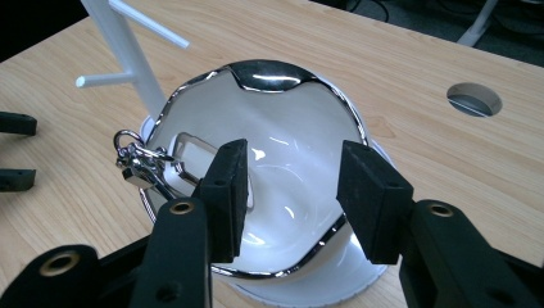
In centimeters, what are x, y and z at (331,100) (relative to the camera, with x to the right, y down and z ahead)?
(3.4, -3.0, 15.4)

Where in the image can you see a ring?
[137, 159]

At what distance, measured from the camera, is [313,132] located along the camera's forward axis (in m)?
0.191

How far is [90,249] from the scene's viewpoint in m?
0.062

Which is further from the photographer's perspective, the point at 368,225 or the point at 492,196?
the point at 492,196

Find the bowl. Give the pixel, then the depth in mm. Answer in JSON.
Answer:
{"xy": [289, 128], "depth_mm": 206}

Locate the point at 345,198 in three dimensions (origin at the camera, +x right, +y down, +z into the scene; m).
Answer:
(0.028, 0.016, 0.103)

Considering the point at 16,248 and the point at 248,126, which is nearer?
the point at 248,126

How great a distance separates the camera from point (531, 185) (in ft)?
0.739

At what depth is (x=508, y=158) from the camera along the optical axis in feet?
0.791

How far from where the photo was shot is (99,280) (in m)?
0.062

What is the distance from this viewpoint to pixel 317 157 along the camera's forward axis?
19.9cm

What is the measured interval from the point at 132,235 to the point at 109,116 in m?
0.155

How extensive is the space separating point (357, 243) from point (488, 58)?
0.282 metres

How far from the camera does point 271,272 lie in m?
0.137

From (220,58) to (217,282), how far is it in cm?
26.8

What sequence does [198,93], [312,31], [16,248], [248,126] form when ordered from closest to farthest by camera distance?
[198,93]
[248,126]
[16,248]
[312,31]

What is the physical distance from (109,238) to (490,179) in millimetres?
322

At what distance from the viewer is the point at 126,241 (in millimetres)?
227
